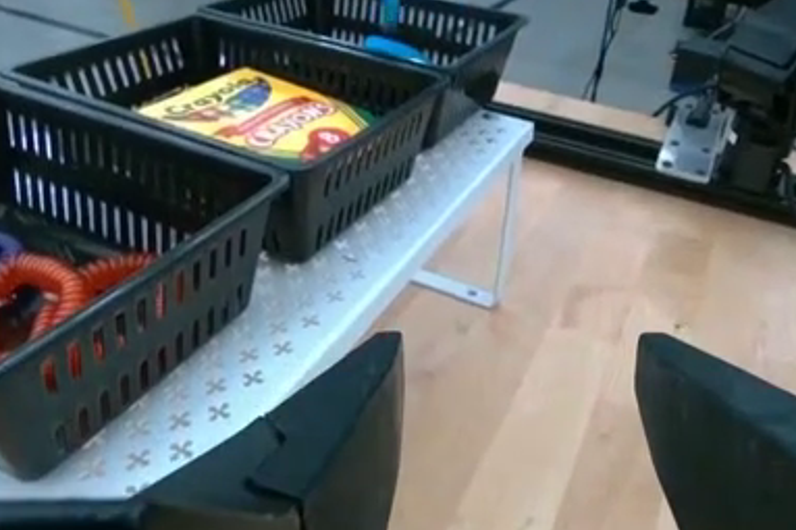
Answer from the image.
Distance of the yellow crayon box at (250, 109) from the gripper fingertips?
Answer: Straight-line range from the fingertips to the yellow crayon box at (250, 109): 22.9 centimetres.
